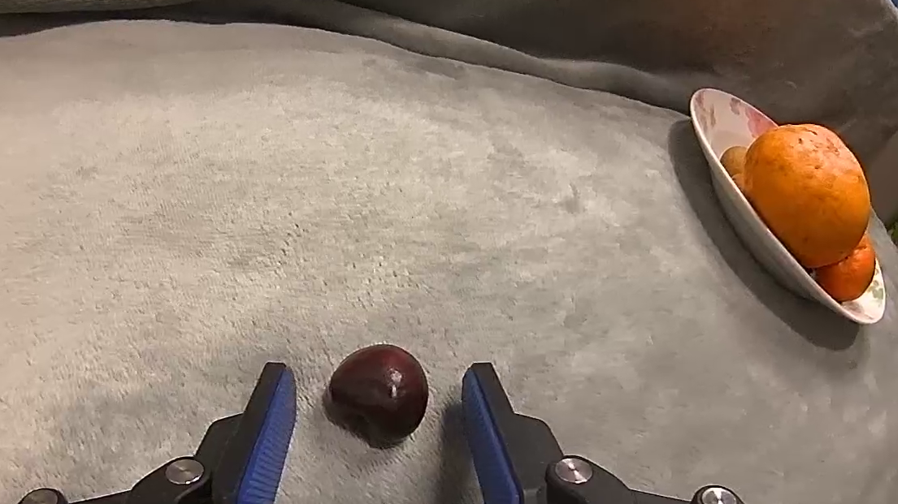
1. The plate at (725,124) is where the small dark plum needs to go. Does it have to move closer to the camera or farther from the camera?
farther
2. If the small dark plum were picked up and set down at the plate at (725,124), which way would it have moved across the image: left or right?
right
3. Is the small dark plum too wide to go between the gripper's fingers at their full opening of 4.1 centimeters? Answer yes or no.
no
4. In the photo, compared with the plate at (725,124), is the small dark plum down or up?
down
